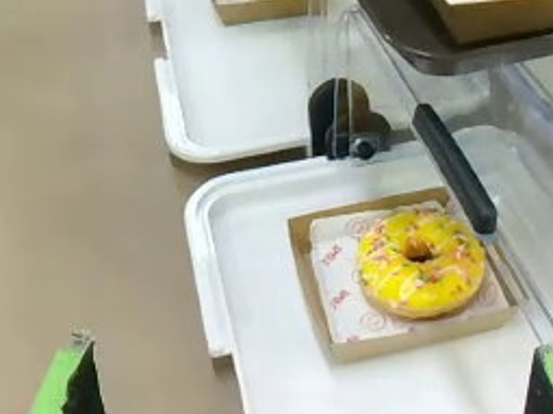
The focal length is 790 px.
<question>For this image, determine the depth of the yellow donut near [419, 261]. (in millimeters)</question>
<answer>Roughly 565 mm</answer>
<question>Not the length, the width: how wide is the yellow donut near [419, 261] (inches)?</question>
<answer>Roughly 3.6 in</answer>
